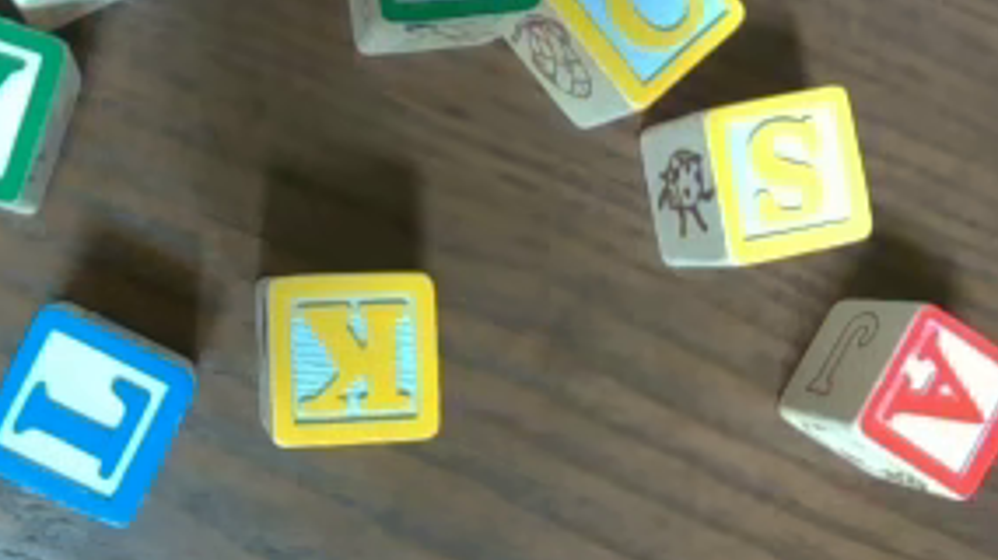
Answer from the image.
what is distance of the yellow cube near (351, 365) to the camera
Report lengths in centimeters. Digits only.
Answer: 20.2
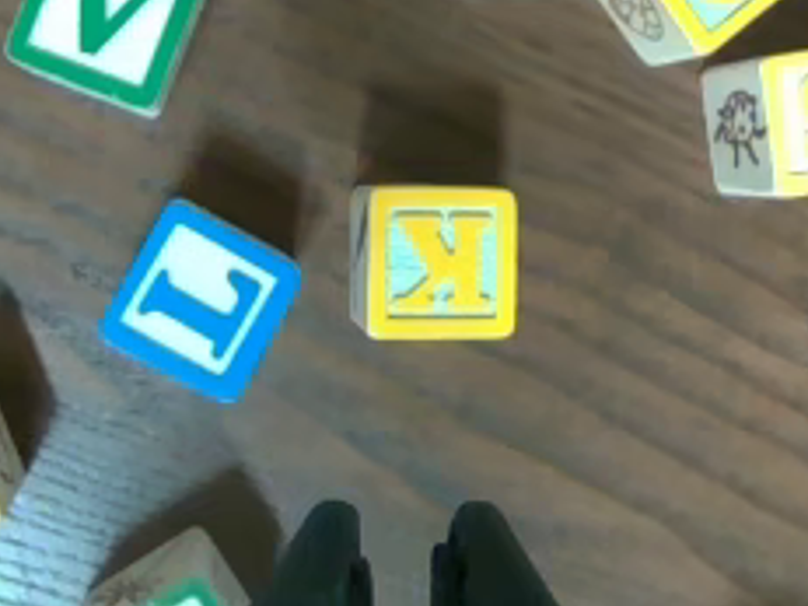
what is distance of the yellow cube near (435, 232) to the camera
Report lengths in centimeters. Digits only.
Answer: 22.7
